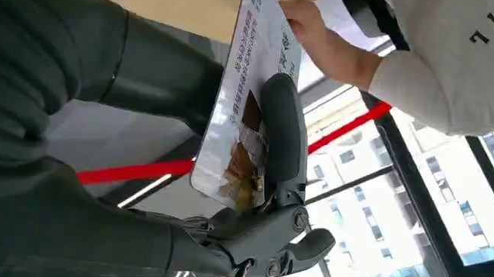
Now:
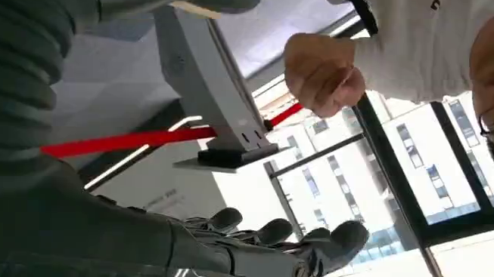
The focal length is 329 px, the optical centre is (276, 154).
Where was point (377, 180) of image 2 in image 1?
[406, 214]
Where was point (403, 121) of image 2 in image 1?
[434, 153]
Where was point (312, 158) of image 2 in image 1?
[339, 190]
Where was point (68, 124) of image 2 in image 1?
[100, 149]
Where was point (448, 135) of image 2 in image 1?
[484, 170]
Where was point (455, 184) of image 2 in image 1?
[491, 222]
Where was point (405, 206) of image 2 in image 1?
[437, 242]
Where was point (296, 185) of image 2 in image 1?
[321, 215]
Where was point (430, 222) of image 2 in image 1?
[466, 263]
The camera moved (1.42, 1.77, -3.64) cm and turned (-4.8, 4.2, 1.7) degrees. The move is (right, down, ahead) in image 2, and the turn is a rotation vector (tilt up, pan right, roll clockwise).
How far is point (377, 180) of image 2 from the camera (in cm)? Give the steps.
In image 1: (406, 214)
Lens distortion: small
Corrected for the turn = (406, 214) rotated by (4.8, -4.2, -1.7) degrees = (379, 181)
Shift in x = 379 - 377 = 2 px, too small to triangulate
Depth ≈ 378.1 cm
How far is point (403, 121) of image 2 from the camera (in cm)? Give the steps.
In image 1: (434, 153)
Lens distortion: small
Corrected for the turn = (434, 153) rotated by (4.8, -4.2, -1.7) degrees = (405, 122)
Shift in x = 405 - 403 = 2 px, too small to triangulate
Depth ≈ 350.9 cm
